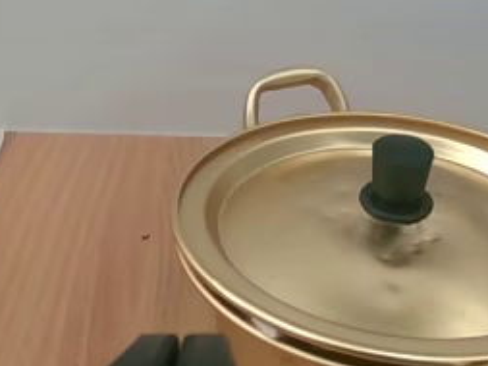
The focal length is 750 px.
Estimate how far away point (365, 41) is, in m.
0.46
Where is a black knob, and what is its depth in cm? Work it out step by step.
Pixel: (392, 197)
Endpoints: (397, 135), (397, 222)
Apparent span = 222 - 135 = 87 px
Physical span: about 3.2 cm
Distance from the camera = focal length * physical span / apparent span = 750 * 3.2 / 87 = 27.6 cm
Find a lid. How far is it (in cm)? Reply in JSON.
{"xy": [319, 222], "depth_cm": 27.9}
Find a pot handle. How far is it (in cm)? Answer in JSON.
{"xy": [301, 76], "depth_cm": 36.2}
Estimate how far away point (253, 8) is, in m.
0.45
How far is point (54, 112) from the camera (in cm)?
48.6
